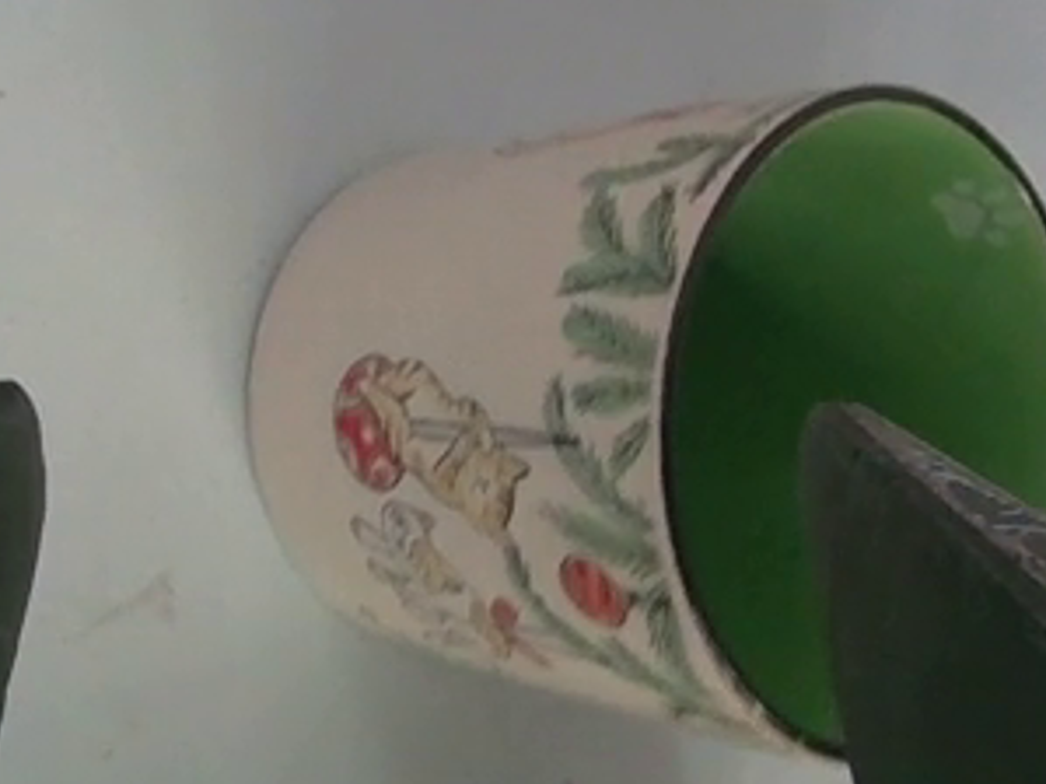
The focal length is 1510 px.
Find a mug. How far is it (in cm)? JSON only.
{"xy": [568, 323], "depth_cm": 21.4}
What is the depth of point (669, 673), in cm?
21.0
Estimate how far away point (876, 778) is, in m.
0.124
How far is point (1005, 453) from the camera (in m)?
0.258
